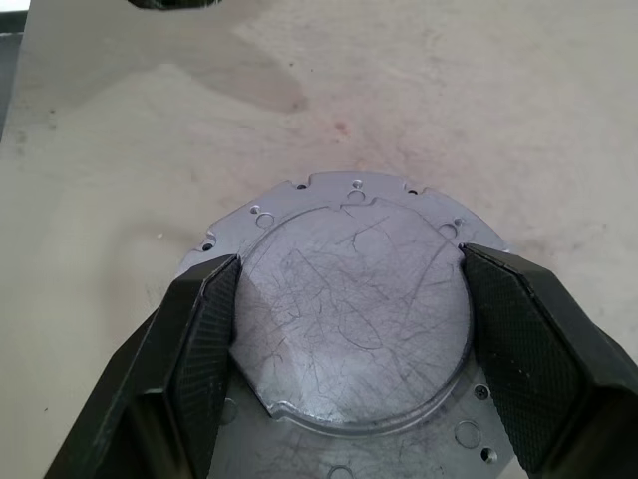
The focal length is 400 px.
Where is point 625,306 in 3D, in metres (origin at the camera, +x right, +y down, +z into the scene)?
(0.101, 0.022, 0.126)

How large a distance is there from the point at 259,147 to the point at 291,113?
0.070 ft

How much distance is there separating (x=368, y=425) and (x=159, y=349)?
0.04 meters

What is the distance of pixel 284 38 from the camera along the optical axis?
18.0cm

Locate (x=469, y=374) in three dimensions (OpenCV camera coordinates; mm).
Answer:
(34, 29, 85)

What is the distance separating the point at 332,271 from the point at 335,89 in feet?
0.34

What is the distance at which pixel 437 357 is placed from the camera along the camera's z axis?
85 millimetres

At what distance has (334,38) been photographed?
18.1 cm

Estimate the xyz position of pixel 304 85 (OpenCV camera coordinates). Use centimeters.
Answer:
(-0.4, -6.6, 16.9)

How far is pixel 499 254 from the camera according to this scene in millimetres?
91

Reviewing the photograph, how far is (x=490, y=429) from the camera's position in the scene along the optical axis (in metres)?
0.08

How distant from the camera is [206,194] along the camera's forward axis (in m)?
0.14

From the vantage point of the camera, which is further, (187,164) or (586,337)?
(187,164)

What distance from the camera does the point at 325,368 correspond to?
84mm

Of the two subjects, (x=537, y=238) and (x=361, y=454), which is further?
(x=537, y=238)

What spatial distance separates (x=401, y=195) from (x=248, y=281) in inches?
1.91

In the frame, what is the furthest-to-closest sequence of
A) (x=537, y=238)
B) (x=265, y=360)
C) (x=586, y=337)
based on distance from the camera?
(x=537, y=238)
(x=265, y=360)
(x=586, y=337)

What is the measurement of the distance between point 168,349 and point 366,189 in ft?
0.23

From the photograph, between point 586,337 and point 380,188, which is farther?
point 380,188

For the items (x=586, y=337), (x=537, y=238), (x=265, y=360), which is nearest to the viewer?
(x=586, y=337)

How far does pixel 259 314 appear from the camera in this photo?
9.1 centimetres

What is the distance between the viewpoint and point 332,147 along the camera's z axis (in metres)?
0.15

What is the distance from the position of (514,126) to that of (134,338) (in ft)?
0.52
